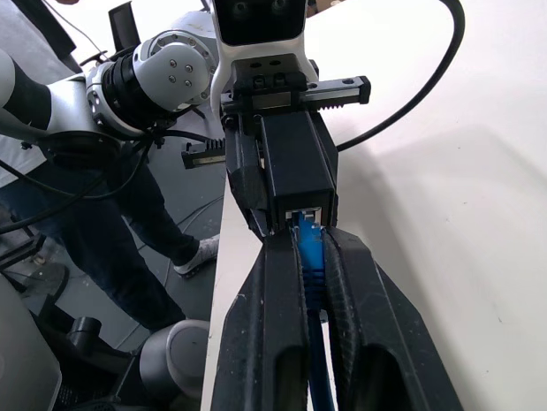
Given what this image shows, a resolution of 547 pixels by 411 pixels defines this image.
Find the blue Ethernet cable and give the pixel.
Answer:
[309, 252]

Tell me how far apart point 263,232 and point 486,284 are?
0.131 metres

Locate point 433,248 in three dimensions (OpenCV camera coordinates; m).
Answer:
(0.096, 0.026, 0.209)

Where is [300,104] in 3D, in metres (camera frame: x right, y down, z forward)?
(0.012, -0.046, 0.161)

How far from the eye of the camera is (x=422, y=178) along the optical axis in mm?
249

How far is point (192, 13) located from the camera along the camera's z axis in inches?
9.69

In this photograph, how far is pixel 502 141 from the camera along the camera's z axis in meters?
0.242

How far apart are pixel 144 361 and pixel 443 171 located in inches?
13.84

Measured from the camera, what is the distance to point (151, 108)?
10.84 inches

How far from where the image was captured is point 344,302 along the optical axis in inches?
2.60

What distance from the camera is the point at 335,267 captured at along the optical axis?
0.075 meters

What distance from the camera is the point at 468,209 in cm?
21.7

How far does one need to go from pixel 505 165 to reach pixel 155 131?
0.875 feet

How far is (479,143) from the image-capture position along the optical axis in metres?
0.249

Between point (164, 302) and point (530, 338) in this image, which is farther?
point (164, 302)

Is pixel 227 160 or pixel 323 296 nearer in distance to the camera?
pixel 323 296

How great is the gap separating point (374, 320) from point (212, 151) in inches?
5.90

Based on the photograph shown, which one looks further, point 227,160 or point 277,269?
point 227,160
